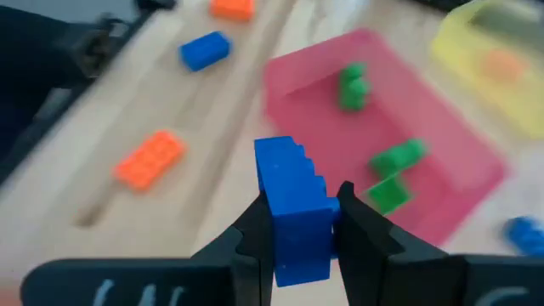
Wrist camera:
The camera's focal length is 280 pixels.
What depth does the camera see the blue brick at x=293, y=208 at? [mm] 88 millimetres from the camera.
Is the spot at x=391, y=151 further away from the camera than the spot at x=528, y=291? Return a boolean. True
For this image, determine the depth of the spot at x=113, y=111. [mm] I'd estimate 320 millimetres.
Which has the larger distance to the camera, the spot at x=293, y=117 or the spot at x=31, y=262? It's the spot at x=293, y=117.
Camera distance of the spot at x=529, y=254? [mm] 328 millimetres from the camera.
